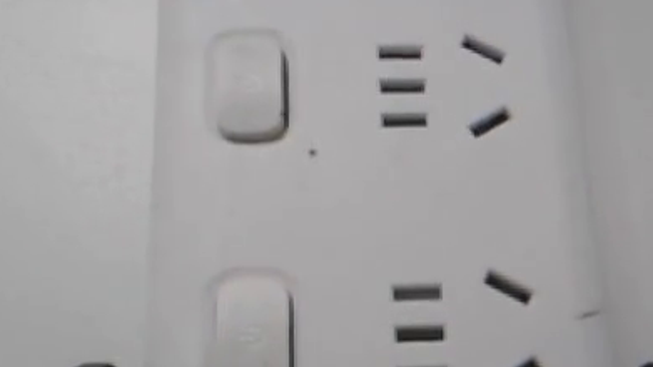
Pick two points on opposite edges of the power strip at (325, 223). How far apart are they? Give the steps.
Actual size ≈ 7.0 cm
Opposite edges: (154, 223), (587, 223)
Size in the image = 587 - 154 = 433 px
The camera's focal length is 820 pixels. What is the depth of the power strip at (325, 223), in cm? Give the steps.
Depth = focal length · actual size / size in the image = 820 · 7.0 / 433 = 13.3 cm
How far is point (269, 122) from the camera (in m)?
0.138
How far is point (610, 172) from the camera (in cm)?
16.9
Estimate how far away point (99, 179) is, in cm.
16.1
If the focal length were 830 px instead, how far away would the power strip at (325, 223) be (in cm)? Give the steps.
Depth = focal length · actual size / size in the image = 830 · 7.0 / 433 = 13.4 cm
